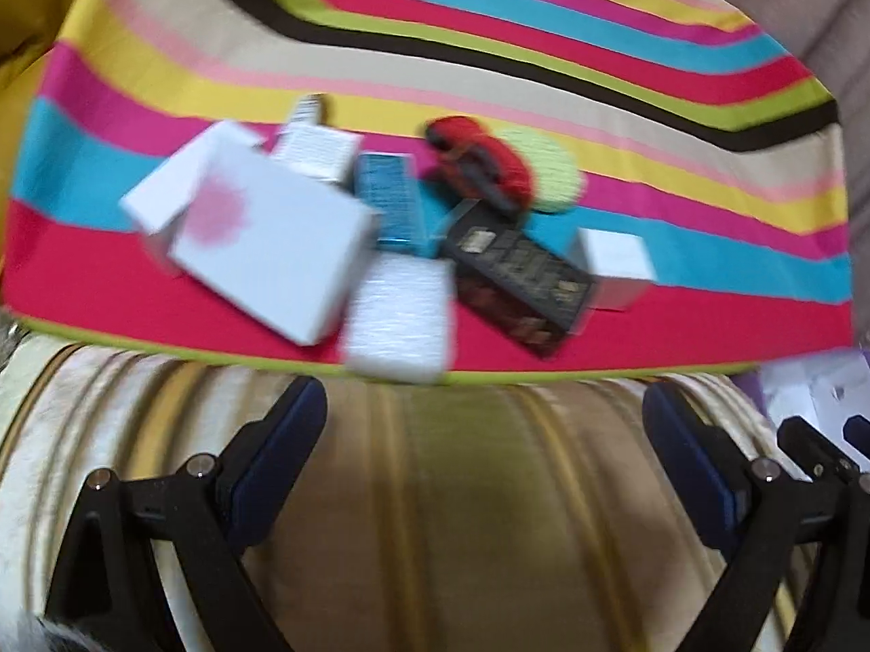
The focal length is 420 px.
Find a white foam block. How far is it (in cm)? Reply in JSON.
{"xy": [398, 327], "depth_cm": 17.9}
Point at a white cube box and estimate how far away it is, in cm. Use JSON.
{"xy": [616, 257], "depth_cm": 22.8}
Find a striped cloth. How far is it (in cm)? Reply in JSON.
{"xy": [413, 0], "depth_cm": 42.9}
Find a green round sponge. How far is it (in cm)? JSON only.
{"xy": [556, 177], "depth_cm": 29.3}
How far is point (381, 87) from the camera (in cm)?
31.8
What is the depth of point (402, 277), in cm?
19.4
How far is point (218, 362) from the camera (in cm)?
16.9
